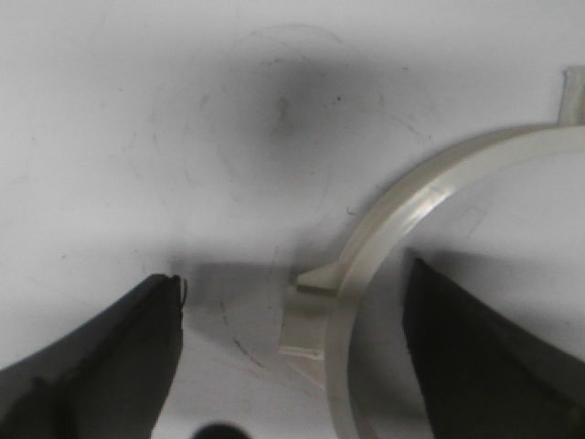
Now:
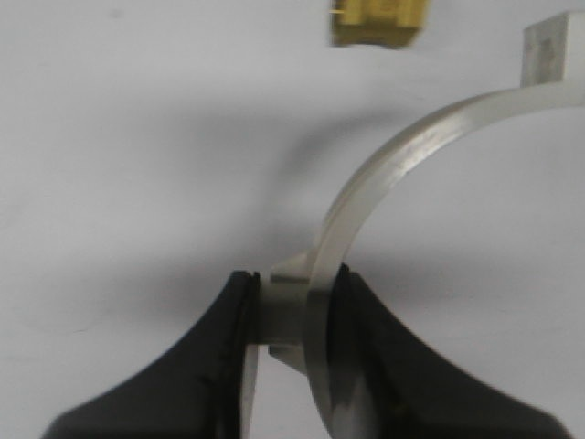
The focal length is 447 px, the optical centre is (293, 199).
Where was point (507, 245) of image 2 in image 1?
out of view
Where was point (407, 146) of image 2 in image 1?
moved
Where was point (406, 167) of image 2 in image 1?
moved
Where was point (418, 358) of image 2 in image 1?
on the gripper
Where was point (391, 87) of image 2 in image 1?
out of view
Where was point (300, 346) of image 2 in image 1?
moved
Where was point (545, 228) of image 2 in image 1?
out of view
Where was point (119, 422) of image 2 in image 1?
on the gripper
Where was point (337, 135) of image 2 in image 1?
out of view
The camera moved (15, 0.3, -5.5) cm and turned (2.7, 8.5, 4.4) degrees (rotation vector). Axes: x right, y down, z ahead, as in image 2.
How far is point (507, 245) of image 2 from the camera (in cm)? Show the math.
In image 1: out of view, so can't triangulate
Depth by eye ≈ 21.7 cm
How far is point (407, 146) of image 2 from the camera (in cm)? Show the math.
In image 1: it moved, so can't triangulate
Depth by eye ≈ 11.0 cm
